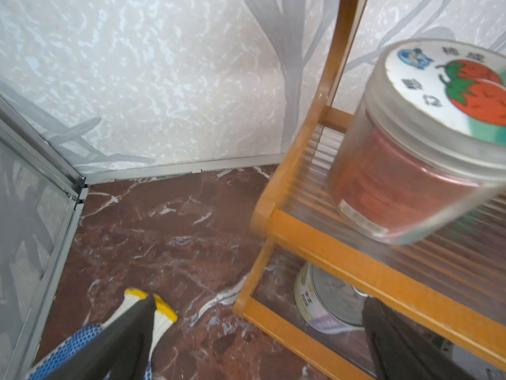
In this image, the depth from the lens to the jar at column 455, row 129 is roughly 76 mm.
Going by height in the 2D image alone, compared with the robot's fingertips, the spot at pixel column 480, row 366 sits lower.
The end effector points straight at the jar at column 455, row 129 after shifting 71 mm right and 71 mm up.
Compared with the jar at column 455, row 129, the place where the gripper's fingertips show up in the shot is lower.
